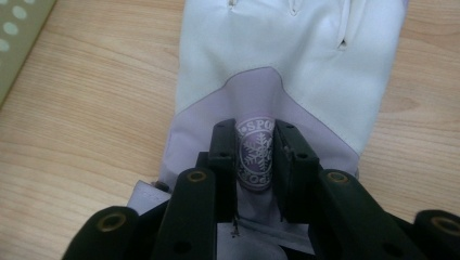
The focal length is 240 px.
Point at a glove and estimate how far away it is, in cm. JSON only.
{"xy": [267, 81], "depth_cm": 10.9}
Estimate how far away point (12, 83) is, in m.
0.193
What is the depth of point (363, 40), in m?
0.119
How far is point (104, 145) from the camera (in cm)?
17.5
